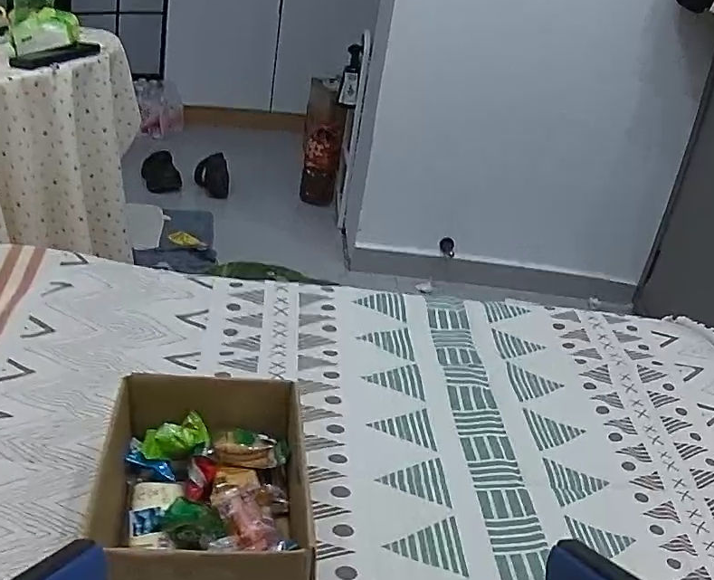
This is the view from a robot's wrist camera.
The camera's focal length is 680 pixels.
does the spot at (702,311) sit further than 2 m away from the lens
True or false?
False
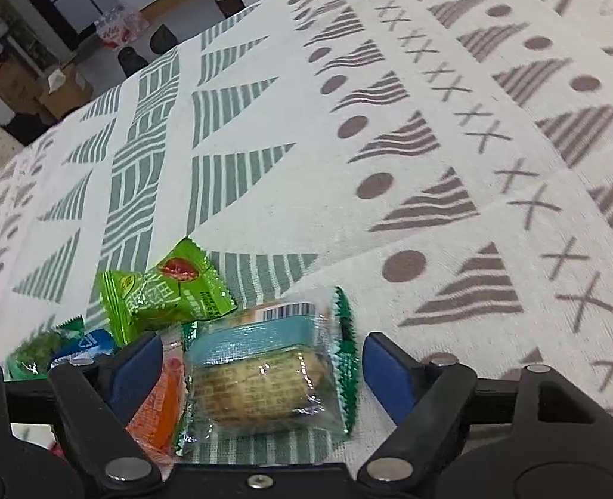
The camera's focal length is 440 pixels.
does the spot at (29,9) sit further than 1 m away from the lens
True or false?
True
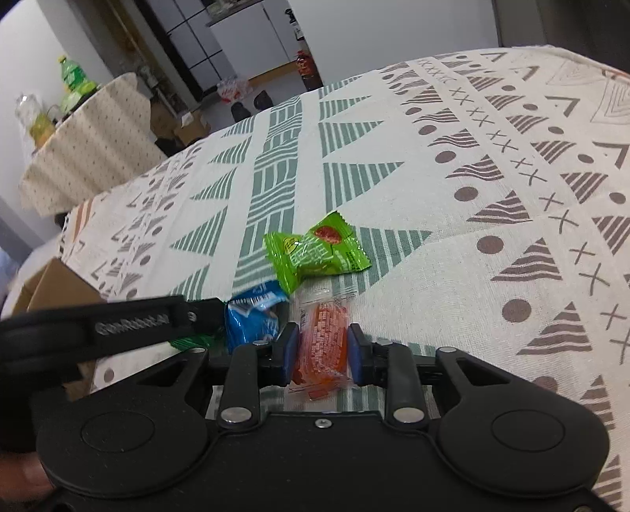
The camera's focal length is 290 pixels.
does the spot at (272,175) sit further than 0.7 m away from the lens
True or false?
False
